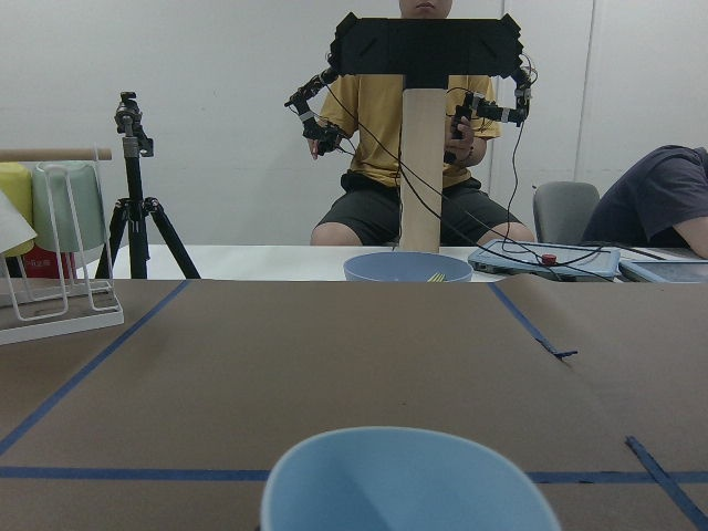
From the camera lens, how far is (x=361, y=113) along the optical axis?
1.711 metres

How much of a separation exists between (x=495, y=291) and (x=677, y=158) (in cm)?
101.4

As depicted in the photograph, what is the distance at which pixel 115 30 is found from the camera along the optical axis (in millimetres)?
2312

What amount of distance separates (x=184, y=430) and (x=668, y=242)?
1.408 metres

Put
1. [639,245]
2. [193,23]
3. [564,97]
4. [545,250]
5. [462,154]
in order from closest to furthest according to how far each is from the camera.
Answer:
[545,250] < [639,245] < [462,154] < [193,23] < [564,97]

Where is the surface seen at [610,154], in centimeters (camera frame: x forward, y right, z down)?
(255.2, 126.8, -56.7)

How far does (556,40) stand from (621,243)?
4.600ft

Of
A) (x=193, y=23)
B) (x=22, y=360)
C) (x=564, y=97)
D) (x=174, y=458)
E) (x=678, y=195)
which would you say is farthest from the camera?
(x=564, y=97)

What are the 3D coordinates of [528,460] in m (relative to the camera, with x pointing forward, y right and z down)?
(0.316, 0.107, 0.118)

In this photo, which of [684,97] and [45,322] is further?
[684,97]

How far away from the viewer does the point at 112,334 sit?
0.501m

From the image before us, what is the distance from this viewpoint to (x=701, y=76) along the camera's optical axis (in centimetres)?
247.8

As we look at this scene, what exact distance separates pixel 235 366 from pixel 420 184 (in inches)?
35.01

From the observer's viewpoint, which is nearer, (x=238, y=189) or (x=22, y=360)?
(x=22, y=360)

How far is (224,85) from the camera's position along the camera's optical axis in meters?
2.388

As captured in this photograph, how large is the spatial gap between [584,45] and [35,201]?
256.8 centimetres

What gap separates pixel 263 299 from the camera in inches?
24.03

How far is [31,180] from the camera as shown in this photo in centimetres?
51.1

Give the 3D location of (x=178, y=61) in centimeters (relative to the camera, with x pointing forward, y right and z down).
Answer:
(235.4, -80.5, -94.8)

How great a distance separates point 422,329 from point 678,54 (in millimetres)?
2662

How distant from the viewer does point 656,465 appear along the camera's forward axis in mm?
312

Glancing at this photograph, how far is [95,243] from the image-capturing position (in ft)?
1.810

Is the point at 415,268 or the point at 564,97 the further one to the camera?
the point at 564,97
